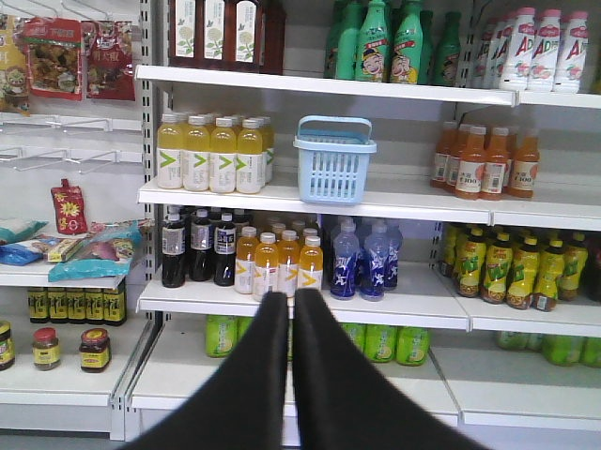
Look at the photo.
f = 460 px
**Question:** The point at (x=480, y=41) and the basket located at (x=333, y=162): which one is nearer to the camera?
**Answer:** That's the basket located at (x=333, y=162).

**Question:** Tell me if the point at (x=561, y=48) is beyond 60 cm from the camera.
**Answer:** Yep

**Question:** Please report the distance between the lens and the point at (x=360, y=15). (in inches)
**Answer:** That's 44.3 in.

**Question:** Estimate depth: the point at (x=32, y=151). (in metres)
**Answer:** 1.420 m from the camera.

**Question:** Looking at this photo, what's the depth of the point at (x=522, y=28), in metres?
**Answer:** That's 1.128 m.

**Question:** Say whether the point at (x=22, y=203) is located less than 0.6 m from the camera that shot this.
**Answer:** Nope

